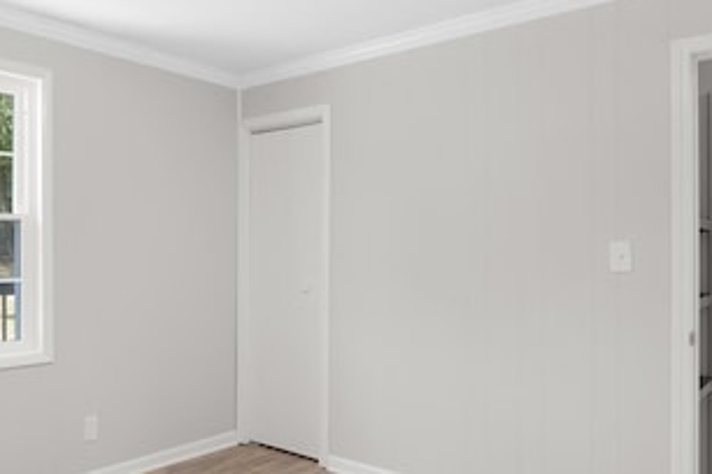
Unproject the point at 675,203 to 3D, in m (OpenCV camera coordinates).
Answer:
(1.34, -0.14, 3.19)

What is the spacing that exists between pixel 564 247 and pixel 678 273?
488 millimetres

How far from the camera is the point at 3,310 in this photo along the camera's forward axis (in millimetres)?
3273

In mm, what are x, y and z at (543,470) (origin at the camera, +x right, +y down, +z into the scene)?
(889, 1159, 3463)

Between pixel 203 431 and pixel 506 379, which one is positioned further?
pixel 203 431

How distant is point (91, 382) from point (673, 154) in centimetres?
310

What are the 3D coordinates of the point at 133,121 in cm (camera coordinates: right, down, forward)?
(-136, -70, 389)

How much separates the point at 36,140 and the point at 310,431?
97.7 inches

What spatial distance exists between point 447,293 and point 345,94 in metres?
1.38

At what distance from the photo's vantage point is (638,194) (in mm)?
3285

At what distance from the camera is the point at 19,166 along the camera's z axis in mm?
3376

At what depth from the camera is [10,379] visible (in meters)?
3.16

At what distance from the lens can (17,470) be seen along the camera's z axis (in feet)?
10.4

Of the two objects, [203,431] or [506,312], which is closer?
[506,312]

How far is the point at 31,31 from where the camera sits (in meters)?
3.33

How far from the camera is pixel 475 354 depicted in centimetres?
368

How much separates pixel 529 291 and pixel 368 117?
54.1 inches

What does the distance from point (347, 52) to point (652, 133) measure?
5.72 feet

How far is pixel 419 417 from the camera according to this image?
3846 mm

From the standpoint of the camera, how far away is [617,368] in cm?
331
